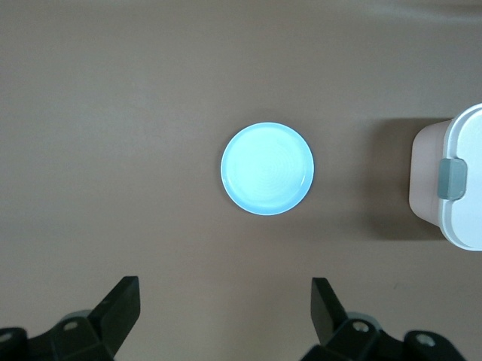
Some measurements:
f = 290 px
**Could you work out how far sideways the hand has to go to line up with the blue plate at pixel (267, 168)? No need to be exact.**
right 6 centimeters

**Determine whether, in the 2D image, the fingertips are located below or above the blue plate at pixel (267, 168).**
below

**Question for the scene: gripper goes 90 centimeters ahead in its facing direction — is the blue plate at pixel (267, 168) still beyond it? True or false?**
false

